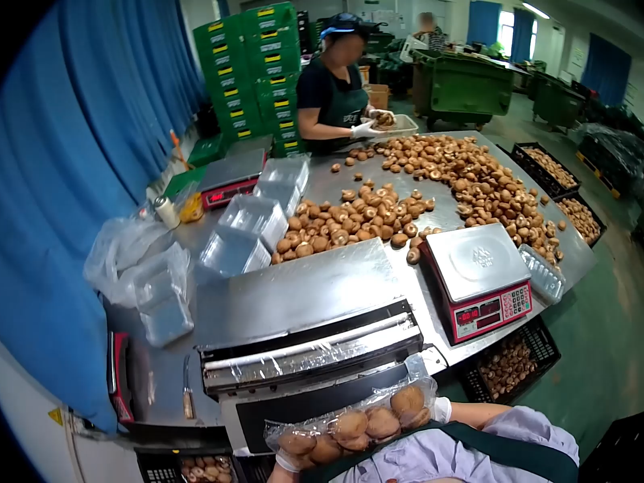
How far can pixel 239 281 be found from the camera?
0.57 m

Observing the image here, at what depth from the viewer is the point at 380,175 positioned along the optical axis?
3.329 feet

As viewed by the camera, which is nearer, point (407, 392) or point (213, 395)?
point (407, 392)

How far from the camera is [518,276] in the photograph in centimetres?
53.1

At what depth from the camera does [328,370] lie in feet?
1.44

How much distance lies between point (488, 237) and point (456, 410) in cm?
52.5

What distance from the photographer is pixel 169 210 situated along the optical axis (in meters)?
0.92

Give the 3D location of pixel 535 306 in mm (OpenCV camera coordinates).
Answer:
(666, 203, 542)

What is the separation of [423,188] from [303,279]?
2.130 feet

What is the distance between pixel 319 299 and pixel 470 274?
1.322ft

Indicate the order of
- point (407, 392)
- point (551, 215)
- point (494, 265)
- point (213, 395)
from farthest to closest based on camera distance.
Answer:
point (551, 215)
point (494, 265)
point (213, 395)
point (407, 392)

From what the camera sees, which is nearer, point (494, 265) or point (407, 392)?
point (407, 392)

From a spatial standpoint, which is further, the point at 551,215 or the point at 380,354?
the point at 551,215

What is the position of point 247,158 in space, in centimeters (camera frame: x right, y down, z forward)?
(-34.4, -37.4, 104.3)

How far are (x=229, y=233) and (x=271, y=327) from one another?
0.33 m

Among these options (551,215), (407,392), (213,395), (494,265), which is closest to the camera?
(407,392)

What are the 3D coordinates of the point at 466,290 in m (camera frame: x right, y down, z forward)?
(0.371, 0.125, 0.550)

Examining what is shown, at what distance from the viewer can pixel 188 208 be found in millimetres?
955

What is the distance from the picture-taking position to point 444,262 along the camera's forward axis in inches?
23.79

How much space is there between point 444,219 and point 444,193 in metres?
0.14

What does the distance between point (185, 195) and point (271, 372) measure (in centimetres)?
80.4

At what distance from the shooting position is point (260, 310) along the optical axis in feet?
1.75

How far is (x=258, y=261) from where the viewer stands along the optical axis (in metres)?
0.68
